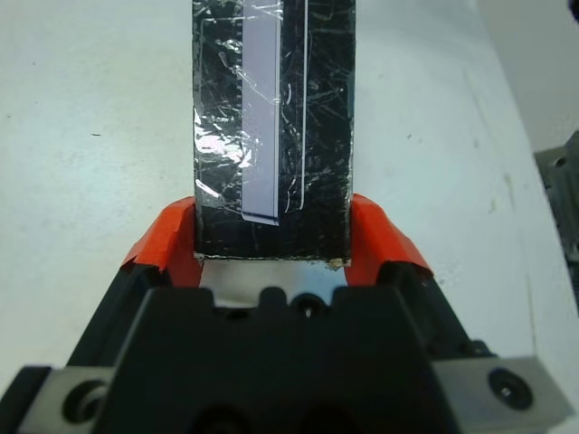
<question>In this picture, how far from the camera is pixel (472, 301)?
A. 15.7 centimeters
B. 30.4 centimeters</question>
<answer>A</answer>
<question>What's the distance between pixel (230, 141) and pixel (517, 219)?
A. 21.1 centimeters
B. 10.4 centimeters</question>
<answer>A</answer>
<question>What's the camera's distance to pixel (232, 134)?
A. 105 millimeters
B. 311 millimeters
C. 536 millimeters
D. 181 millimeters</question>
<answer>A</answer>
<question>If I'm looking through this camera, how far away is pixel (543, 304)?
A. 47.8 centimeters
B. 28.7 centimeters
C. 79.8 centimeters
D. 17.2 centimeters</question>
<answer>D</answer>
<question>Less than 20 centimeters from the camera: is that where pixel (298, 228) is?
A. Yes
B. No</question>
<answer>A</answer>
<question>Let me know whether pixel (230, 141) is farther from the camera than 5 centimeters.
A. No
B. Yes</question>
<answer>B</answer>
